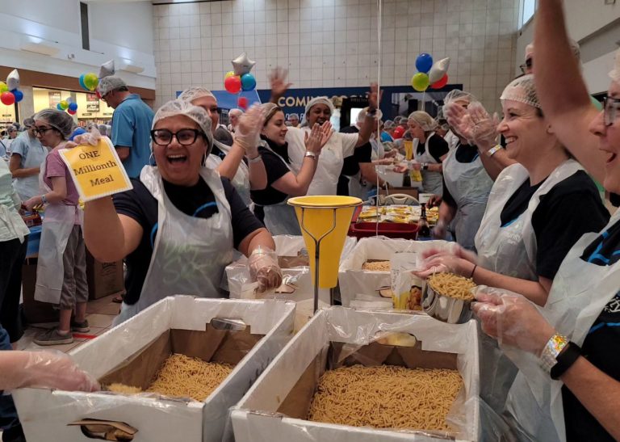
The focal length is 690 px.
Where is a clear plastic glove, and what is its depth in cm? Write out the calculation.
Position in the image: (53, 372)
Edges: (14, 365), (98, 383)
Span in pixels = sqrt((98 - 14)^2 + (383 - 365)^2) = 86 px
True span: about 19.7 cm
Distance from the camera = focal length * true span / span in pixels = 690 * 19.7 / 86 = 158.1 cm
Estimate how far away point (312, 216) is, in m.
1.976
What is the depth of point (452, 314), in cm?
177.0
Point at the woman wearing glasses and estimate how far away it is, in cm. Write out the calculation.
Position in the image: (59, 233)
Edges: (52, 109), (65, 342)
Span in pixels = sqrt((65 - 52)^2 + (342 - 109)^2) = 233 px
True span: about 148.4 cm
Distance from the camera = focal length * true span / span in pixels = 690 * 148.4 / 233 = 439.5 cm
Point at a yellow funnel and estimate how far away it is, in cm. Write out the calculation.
Position in the image: (324, 231)
Edges: (324, 196), (327, 288)
Span in pixels = sqrt((327 - 324)^2 + (288 - 196)^2) = 92 px
True span: about 26.4 cm
Distance from the camera = focal length * true span / span in pixels = 690 * 26.4 / 92 = 198.0 cm
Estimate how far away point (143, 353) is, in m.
1.894
